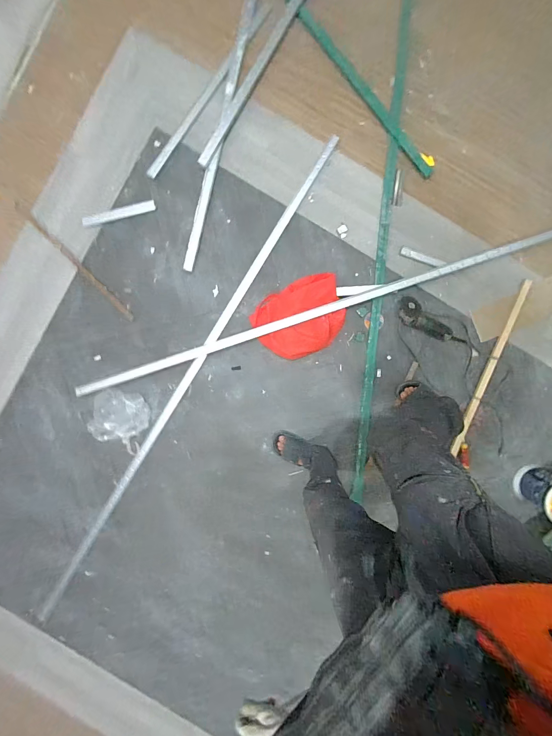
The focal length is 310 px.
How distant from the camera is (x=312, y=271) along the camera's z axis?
137.0cm

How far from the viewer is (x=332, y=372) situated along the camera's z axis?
140.4cm

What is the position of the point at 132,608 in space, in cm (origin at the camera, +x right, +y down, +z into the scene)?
(-76.1, 127.9, 162.5)

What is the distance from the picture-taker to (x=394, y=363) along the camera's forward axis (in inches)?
55.05

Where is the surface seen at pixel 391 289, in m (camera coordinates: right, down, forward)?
(0.508, -0.345, 1.339)

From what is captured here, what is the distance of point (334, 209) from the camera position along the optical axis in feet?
4.405

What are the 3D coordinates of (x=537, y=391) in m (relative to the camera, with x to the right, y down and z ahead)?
(1.197, 0.105, 1.400)

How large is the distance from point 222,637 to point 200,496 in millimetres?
726

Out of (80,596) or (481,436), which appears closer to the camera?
(481,436)

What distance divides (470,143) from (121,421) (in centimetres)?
205.2

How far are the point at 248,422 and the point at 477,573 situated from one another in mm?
1102

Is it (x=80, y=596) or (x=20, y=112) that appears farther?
(x=80, y=596)

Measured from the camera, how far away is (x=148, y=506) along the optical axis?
1.542 metres

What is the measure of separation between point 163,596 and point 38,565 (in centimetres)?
66.2

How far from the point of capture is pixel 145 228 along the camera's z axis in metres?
1.388

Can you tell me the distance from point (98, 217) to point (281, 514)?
5.264 ft

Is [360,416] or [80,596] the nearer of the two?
[360,416]

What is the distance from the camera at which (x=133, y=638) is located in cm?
161.9

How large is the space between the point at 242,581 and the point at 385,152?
2120mm

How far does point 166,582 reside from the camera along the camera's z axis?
5.259 feet

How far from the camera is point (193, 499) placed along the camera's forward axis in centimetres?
154.3
